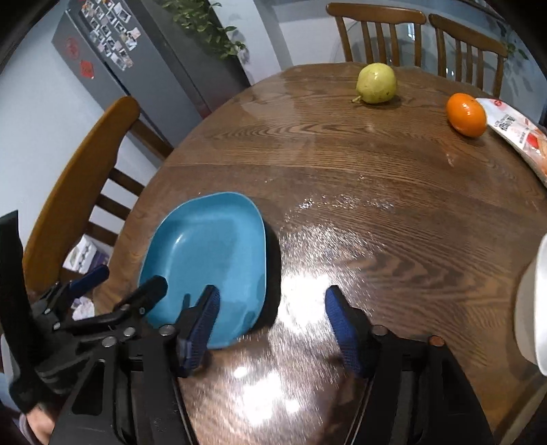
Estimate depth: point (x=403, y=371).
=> 2.3 inches.
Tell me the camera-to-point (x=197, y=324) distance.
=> It's about 3.2 inches away.
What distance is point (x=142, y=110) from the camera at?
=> Looks like 35.5 inches.
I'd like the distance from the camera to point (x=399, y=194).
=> I'd say 6.3 inches.
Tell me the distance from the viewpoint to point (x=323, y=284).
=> About 5.9 inches.
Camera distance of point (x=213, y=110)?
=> The depth is 37.0 inches.
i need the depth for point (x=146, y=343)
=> 2.5 inches, roughly.
